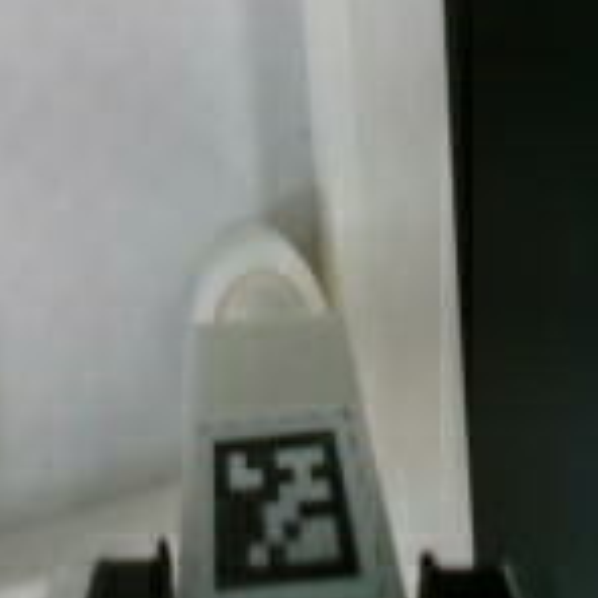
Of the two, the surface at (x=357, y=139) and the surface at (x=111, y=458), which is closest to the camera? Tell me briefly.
Should be the surface at (x=357, y=139).
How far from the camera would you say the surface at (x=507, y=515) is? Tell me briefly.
18.4 cm or so.
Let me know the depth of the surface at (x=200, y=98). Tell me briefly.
16.0 cm from the camera.
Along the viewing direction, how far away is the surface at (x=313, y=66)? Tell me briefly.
It's roughly 16.0 cm from the lens.
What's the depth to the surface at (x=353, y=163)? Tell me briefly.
I'd estimate 14.2 cm.
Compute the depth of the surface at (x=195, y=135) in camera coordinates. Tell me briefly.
About 16.1 cm from the camera.
